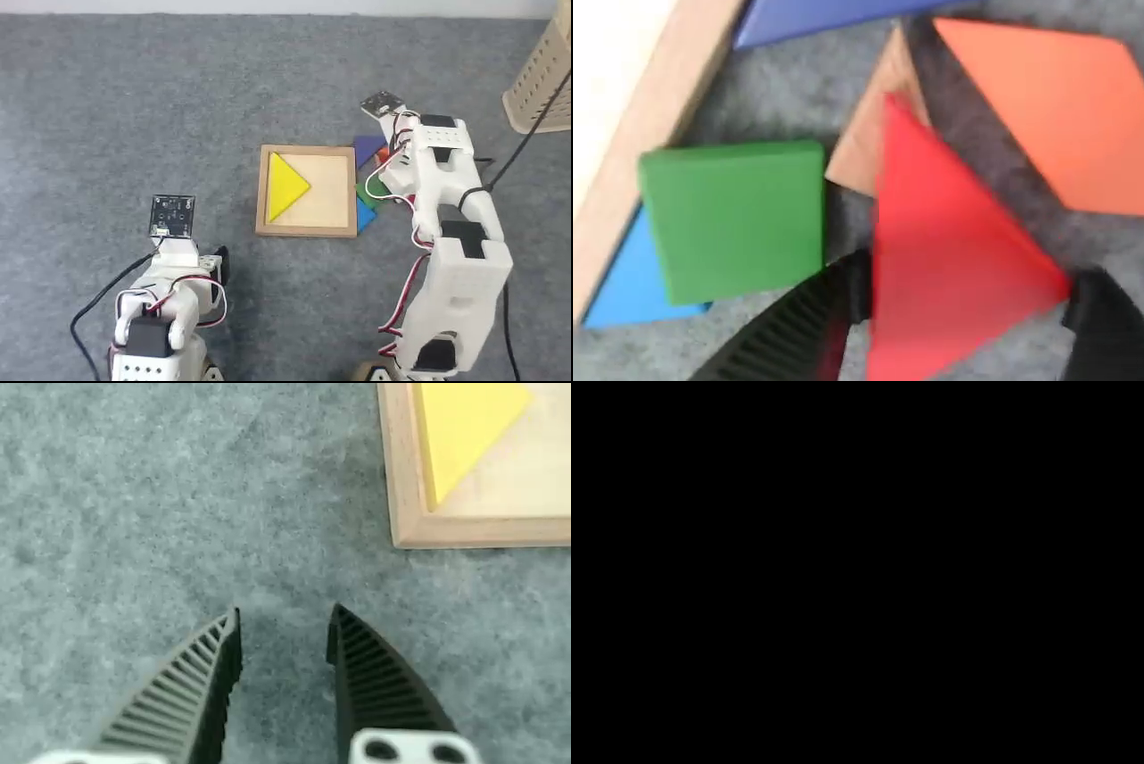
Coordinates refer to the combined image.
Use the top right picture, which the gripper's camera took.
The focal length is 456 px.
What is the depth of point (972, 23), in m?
0.09
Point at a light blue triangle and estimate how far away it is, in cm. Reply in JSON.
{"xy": [628, 281], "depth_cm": 11.1}
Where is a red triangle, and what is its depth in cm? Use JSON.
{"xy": [945, 241], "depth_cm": 10.4}
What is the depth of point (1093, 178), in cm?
9.6
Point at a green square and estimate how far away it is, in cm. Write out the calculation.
Position in the image: (734, 216)
Opposite edges: (649, 229), (824, 216)
Size in the image = √((824 - 649)² + (229 - 216)²) = 175 px
Actual size ≈ 3.6 cm
Distance from the camera = focal length · actual size / size in the image = 456 · 3.6 / 175 = 9.4 cm
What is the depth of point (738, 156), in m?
0.09
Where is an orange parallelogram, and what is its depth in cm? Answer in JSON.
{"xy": [1077, 115], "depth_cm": 9.0}
